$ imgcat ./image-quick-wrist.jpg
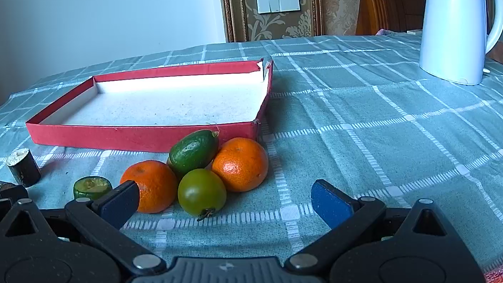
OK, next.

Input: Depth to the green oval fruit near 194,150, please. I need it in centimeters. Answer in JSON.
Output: {"estimate_cm": 20.2}
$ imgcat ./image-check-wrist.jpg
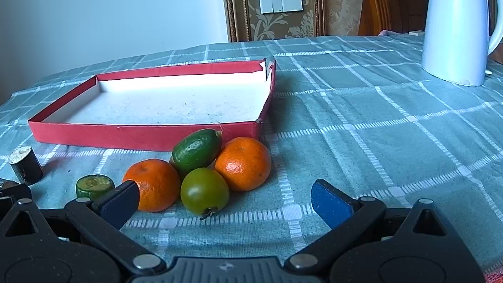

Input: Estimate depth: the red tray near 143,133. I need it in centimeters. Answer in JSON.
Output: {"estimate_cm": 26.5}
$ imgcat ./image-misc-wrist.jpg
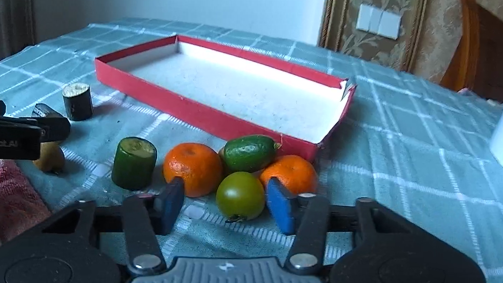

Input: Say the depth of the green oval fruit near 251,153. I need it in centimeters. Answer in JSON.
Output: {"estimate_cm": 19.5}
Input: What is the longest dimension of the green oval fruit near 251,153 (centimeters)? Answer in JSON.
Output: {"estimate_cm": 4.4}
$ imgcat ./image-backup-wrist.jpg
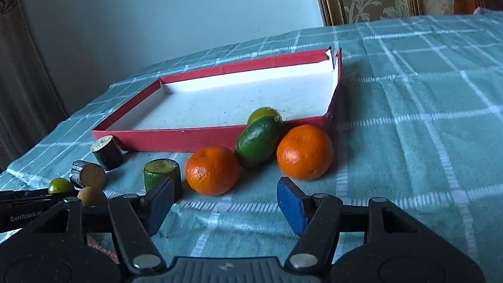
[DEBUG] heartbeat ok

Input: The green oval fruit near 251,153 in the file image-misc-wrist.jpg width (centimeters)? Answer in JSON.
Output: {"estimate_cm": 2.8}
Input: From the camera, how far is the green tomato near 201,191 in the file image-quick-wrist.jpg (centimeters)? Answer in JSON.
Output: {"estimate_cm": 18.1}
